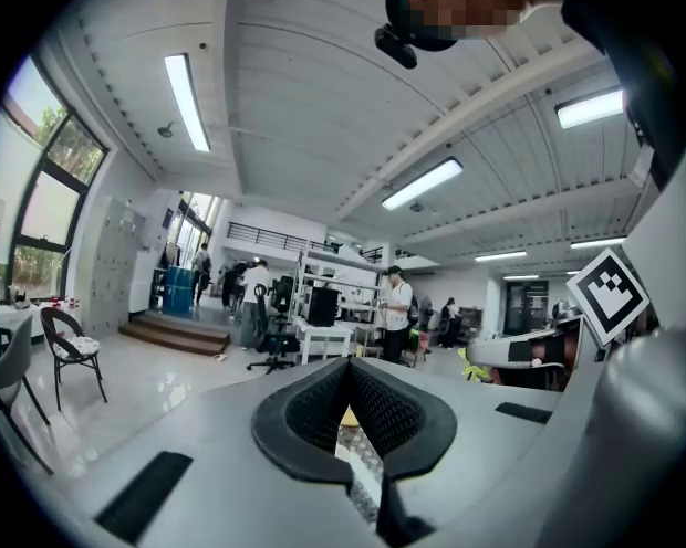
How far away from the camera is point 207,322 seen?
255.3 cm

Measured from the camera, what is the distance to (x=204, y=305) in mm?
3568

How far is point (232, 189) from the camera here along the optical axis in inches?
99.55

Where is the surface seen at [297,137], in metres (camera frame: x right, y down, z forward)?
(-0.527, -1.580, 1.587)

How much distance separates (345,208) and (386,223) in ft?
3.553

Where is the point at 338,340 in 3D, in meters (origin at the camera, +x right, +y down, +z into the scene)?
(-0.104, 1.404, 3.353)

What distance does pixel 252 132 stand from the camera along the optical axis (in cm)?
130.8

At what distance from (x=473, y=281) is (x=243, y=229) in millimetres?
8491

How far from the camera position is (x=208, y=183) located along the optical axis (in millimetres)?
2348

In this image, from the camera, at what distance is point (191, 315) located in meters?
2.601

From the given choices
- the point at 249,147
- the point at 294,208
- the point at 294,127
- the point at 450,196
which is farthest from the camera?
the point at 294,208

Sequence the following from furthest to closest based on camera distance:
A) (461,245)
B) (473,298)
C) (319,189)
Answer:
(473,298)
(461,245)
(319,189)

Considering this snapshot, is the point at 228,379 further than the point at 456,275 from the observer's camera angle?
No

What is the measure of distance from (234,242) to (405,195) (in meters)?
6.181

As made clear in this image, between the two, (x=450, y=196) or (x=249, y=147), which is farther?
(x=450, y=196)

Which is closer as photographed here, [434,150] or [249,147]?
[434,150]

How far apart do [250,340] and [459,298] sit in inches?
241.80

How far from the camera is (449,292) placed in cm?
534.9

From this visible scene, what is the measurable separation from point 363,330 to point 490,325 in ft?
17.128

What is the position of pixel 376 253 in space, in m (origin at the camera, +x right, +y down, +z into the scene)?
(1.380, -0.841, 6.742)

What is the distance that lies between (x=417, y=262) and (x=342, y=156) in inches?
184.44

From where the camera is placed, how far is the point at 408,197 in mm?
1942

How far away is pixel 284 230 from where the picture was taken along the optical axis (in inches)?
250.82
